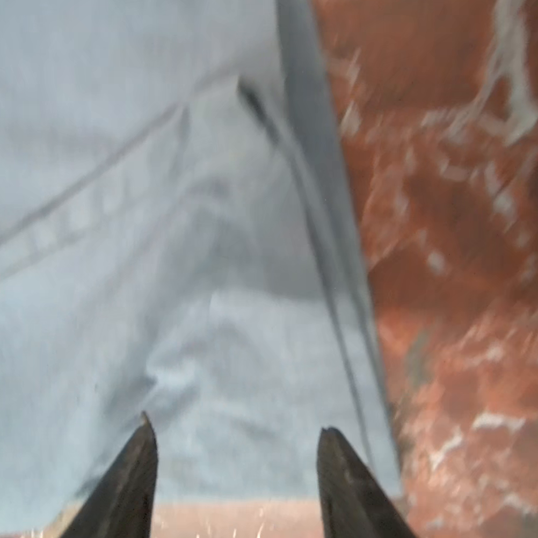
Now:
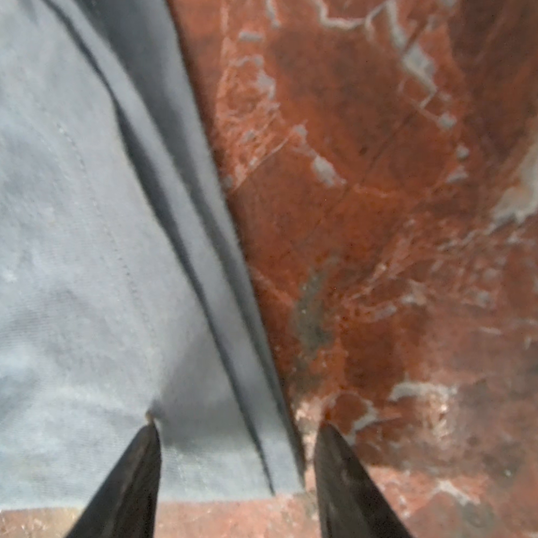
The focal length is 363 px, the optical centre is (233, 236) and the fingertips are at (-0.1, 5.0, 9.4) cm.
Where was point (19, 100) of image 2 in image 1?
[239, 199]
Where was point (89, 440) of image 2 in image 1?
[229, 447]
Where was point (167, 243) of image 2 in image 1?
[323, 300]
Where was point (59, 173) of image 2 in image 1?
[249, 246]
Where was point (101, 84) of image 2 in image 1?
[300, 196]
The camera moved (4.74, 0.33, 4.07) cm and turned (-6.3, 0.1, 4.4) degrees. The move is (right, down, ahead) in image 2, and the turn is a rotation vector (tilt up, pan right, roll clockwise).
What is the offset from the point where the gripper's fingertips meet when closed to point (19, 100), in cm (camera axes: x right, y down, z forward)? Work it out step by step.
Same point in image 1: (239, 199)
Lens distortion: small
Corrected for the turn = (239, 199) rotated by (6.3, -0.1, -4.4) degrees = (234, 158)
Disparity in x = 234 - 19 = 215 px
Pixels from centre = 234 - 233 = 1 px
Depth = (focal length · move right - pixels from centre · move ahead) / disparity = (363 · 4.74 - 1 · 4.07) / 215 = (1720.62 - 4.07) / 215 = 1716.55 / 215 = 8.0 cm
Right of the camera ≈ -4.7 cm
Down from the camera ≈ -2.8 cm
Offset = (right, down, depth) - fingertips = (-4.7, -2.8, 8.0) - (-0.1, 5.0, 9.4) = (-4.6, -7.8, -1.4) cm
Is that point where the fingertips would close? no
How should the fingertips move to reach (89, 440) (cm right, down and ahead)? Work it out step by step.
Same point in image 1: (229, 447)
Lens distortion: small
Corrected for the turn = (229, 447) rotated by (6.3, -0.1, -4.4) degrees = (242, 396)
Disparity in x = 242 - 89 = 153 px
Pixels from centre = 242 - 233 = 9 px
Depth = (focal length · move right - pixels from centre · move ahead) / disparity = (363 · 4.74 - 9 · 4.07) / 153 = (1720.62 - 36.63) / 153 = 1683.99 / 153 = 11.0 cm
Right of the camera ≈ -4.3 cm
Down from the camera ≈ 5.8 cm
Offset = (right, down, depth) - fingertips = (-4.3, 5.8, 11.0) - (-0.1, 5.0, 9.4) = (-4.2, 0.8, 1.6) cm
Is that point where the fingertips would close? maybe
